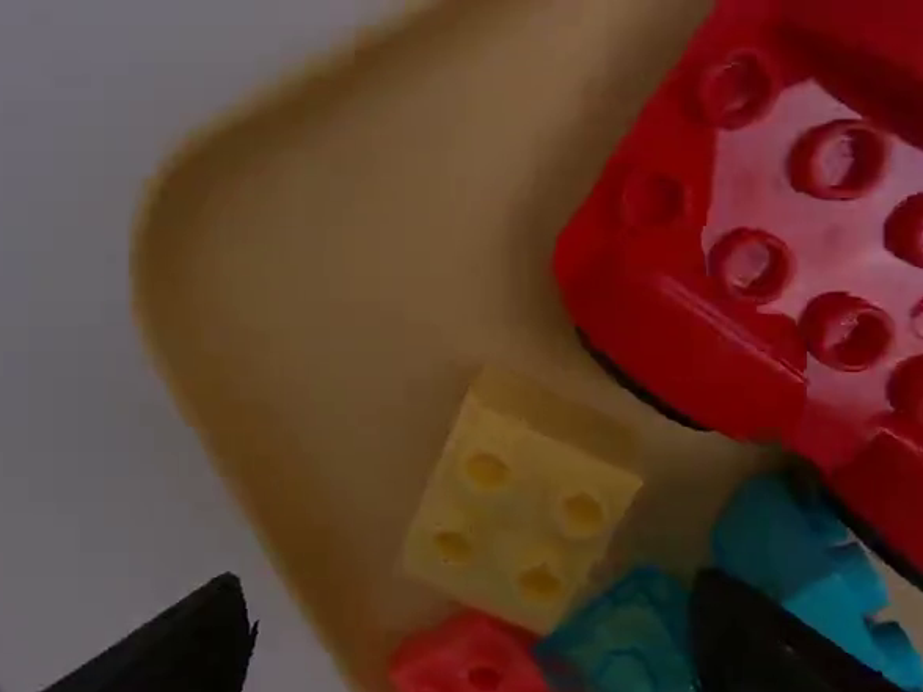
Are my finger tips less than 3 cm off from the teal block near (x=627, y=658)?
No

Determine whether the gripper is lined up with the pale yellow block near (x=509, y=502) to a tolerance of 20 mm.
Yes

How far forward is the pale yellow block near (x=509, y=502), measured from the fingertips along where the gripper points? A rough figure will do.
About 2 cm along the axis.

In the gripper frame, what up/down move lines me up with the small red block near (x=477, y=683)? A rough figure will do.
The gripper should go 4 cm down.

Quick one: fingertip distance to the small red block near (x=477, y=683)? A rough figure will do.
Around 5 cm, I'd say.

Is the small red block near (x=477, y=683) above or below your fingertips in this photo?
The small red block near (x=477, y=683) appears below the fingertips in the photo.

